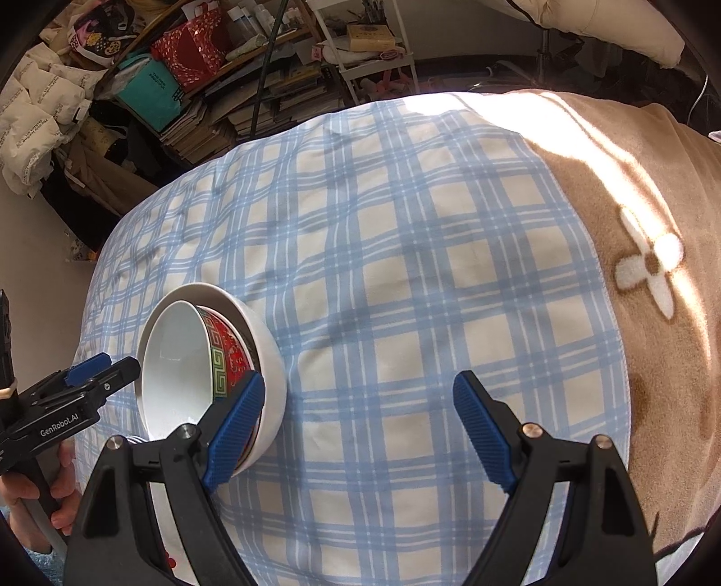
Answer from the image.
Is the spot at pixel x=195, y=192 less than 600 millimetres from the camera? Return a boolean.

True

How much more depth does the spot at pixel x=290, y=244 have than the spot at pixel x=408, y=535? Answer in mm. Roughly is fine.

94

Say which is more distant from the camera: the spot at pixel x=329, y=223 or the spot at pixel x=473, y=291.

spot at pixel x=329, y=223

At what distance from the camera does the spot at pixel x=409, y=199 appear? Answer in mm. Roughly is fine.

194

